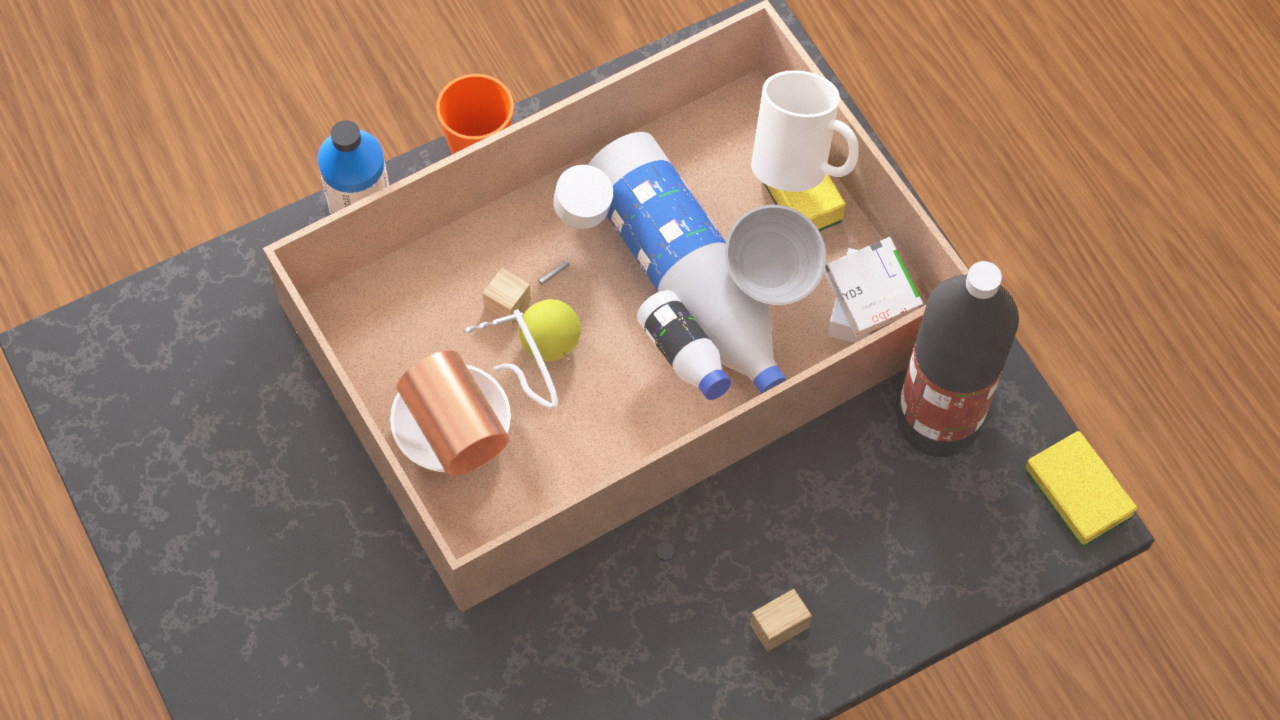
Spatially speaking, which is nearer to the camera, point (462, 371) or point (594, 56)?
point (462, 371)

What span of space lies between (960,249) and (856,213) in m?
0.926

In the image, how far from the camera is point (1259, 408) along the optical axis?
10.229ft

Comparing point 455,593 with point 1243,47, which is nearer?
point 455,593

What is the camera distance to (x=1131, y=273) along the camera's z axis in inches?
126.49

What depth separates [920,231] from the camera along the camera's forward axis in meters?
2.218

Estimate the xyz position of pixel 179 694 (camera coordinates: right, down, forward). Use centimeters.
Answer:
(-44.7, 32.5, 209.7)

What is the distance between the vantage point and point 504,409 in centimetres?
219.9

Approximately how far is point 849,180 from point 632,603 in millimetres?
527

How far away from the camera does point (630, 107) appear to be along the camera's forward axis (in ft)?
7.647

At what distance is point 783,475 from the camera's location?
2204 mm

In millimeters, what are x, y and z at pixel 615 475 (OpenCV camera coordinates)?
(-23, 111, 2072)

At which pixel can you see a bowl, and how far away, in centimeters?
(775, 254), 222.2 centimeters

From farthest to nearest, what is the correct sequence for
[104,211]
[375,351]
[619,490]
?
1. [104,211]
2. [375,351]
3. [619,490]

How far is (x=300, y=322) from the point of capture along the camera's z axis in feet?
7.191

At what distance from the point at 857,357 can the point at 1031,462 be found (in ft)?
0.694

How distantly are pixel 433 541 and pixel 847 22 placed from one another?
160.7cm

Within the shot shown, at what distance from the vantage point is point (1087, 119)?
3.330 meters
